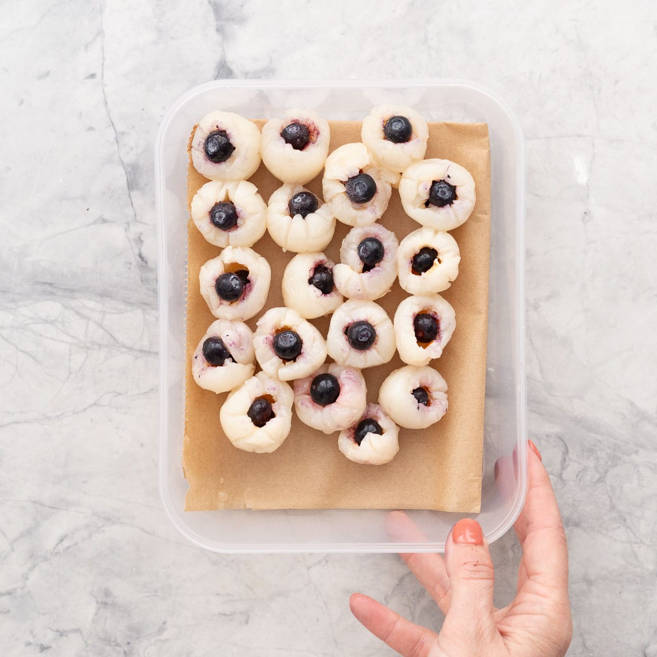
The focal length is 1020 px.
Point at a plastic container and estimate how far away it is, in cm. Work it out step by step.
Location: (500, 316)
Edge pixels: (349, 80), (352, 549)
Size in pixels = √((352 − 349)² + (549 − 80)²) = 469 px
Actual size ≈ 20.5 cm
Distance = focal length × actual size ÷ size in pixels = 1020 × 20.5 ÷ 469 = 44.6 cm
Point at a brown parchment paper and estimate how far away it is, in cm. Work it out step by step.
Location: (317, 452)
Edge pixels: (278, 507), (485, 126)
Size in pixels = √((485 − 278)² + (507 − 126)²) = 434 px
Actual size ≈ 18.8 cm
Distance = focal length × actual size ÷ size in pixels = 1020 × 18.8 ÷ 434 = 44.2 cm
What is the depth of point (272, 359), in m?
0.429
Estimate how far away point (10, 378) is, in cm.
46.2
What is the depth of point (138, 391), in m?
0.459
